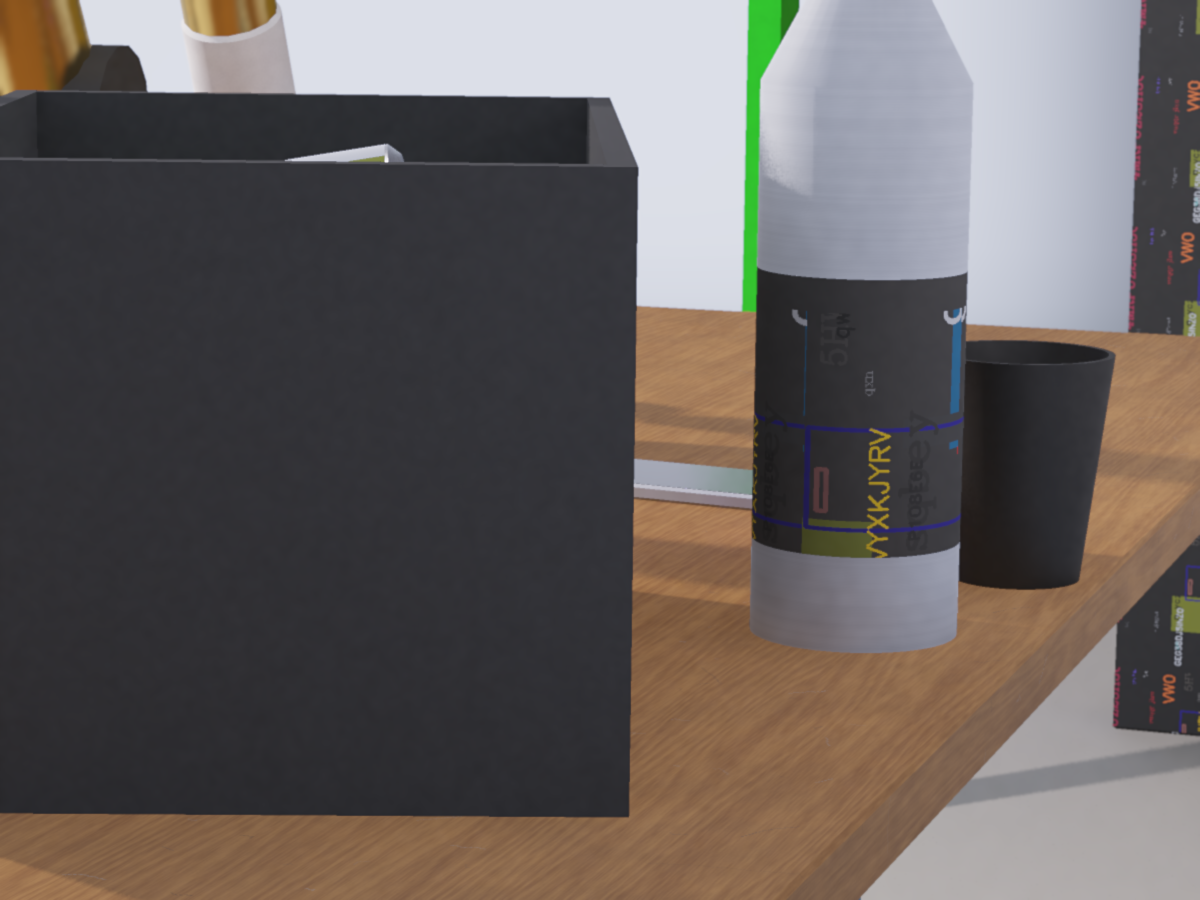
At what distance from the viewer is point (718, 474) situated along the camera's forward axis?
1.754m

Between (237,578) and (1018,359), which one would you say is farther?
(1018,359)

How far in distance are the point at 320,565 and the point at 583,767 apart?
0.112 meters

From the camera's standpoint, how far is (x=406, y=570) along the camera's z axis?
3.660 ft

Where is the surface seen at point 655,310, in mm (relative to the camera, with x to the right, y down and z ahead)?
(42, -105, 2508)

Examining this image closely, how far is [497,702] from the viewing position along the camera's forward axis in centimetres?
112.4

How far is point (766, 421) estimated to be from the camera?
1.391m

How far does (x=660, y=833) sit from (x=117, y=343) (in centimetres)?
24.2

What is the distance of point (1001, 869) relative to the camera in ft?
12.115

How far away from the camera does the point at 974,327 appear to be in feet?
7.982

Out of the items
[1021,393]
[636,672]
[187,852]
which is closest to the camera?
[187,852]

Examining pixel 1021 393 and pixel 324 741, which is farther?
pixel 1021 393

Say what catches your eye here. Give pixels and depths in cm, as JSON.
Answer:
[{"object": "cup", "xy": [1029, 460], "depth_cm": 149.5}]

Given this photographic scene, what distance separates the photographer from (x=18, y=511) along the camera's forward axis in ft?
3.639

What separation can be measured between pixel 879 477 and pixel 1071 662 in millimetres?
163

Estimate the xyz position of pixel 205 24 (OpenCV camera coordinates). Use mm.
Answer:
(-229, -247, 1940)

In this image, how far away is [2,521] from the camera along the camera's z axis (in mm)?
1110

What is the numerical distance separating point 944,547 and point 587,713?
1.014ft
